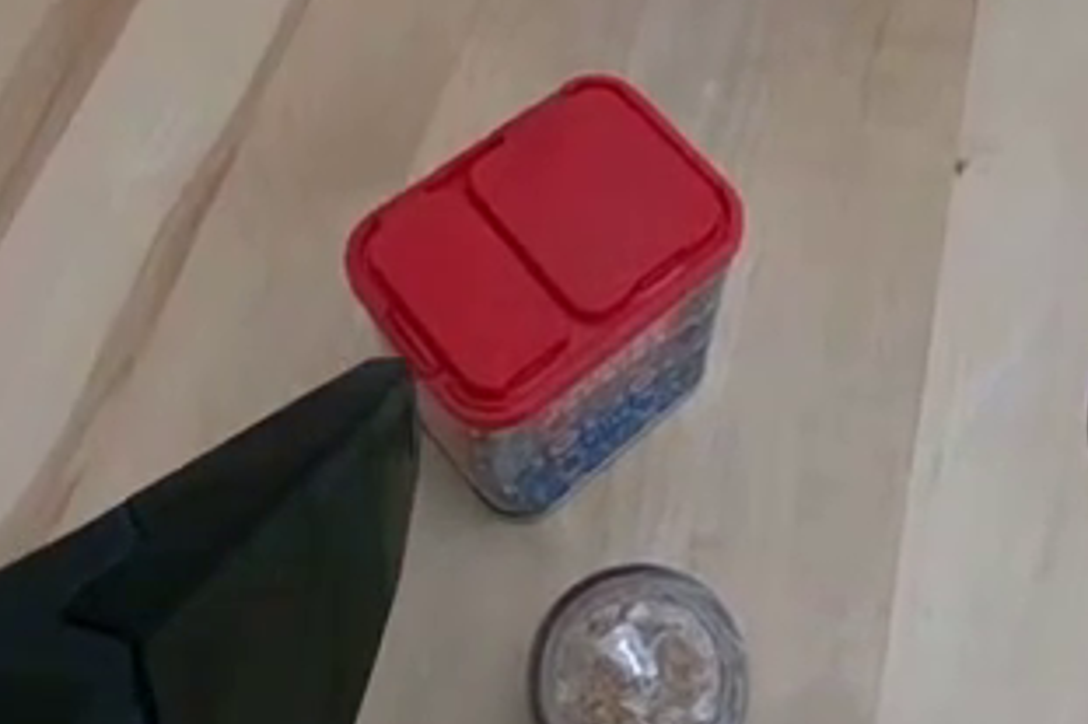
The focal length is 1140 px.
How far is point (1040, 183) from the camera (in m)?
0.304
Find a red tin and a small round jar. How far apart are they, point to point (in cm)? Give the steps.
Red tin: pixel (547, 288), depth ≈ 19.8 cm
Small round jar: pixel (645, 676), depth ≈ 19.1 cm
Gap in the image plane ≈ 6.7 cm
Depth gap = 19.8 - 19.1 = 0.7 cm
Straight-line distance = √(gap in the image plane² + depth gap²) = √(6.7² + 0.7²) = 6.7 cm
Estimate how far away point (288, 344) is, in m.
0.276
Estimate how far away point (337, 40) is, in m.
0.317
